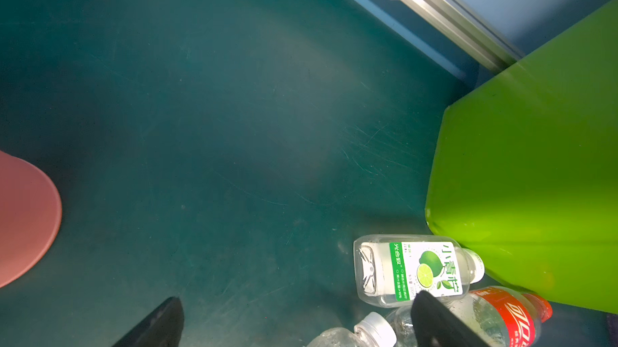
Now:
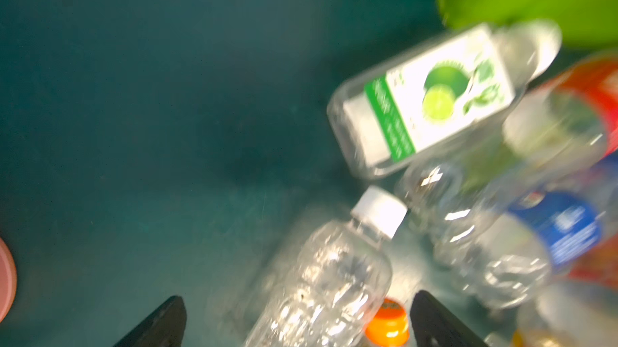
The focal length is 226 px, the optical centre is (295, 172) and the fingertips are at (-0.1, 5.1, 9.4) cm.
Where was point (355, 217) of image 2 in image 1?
[360, 330]
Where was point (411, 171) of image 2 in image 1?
[400, 312]
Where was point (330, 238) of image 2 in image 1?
[342, 339]
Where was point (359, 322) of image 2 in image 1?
out of view
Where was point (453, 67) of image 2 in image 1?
[434, 257]
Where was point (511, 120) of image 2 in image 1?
[460, 305]
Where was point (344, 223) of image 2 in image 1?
[351, 332]
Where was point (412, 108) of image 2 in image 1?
[411, 270]
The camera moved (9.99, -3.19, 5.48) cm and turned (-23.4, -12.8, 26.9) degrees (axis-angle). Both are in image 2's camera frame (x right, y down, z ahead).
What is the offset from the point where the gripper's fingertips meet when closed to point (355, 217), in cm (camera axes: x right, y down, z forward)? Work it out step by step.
In image 1: (360, 330)
Lens distortion: small
Without the rotation = (360, 330) rotated by (23.4, 12.8, -26.9) degrees = (447, 178)
Parallax in x = 447 - 355 = 92 px
Pixels from centre = 447 - 295 = 152 px
Depth = (focal length * move right - pixels from centre * move ahead) / parallax = (226 * 9.99 - 152 * 5.48) / 92 = (2257.74 - 832.96) / 92 = 1424.78 / 92 = 15.5 cm
Right of the camera: about 4.1 cm
Down from the camera: about 2.9 cm
From the fingertips = (right, down, depth) - fingertips = (4.1, 2.9, 15.5) - (-0.1, 5.1, 9.4) = (4.2, -2.2, 6.1) cm
Between the fingers? no
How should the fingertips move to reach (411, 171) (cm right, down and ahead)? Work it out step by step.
In image 1: (400, 312)
Lens distortion: small
Without the rotation = (400, 312) rotated by (23.4, 12.8, -26.9) degrees = (487, 147)
Parallax in x = 487 - 411 = 76 px
Pixels from centre = 487 - 295 = 192 px
Depth = (focal length * move right - pixels from centre * move ahead) / parallax = (226 * 9.99 - 192 * 5.48) / 76 = (2257.74 - 1052.16) / 76 = 1205.58 / 76 = 15.9 cm
Right of the camera = (x - centre x) * depth / focal length = (411 - 295) * 15.9 / 226 = 8.2 cm
Down from the camera = (y - centre y) * depth / focal length = (171 - 172) * 15.9 / 226 = -0.1 cm
From the fingertips = (right, down, depth) - fingertips = (8.2, -0.1, 15.9) - (-0.1, 5.1, 9.4) = (8.3, -5.2, 6.5) cm
Between the fingers? no
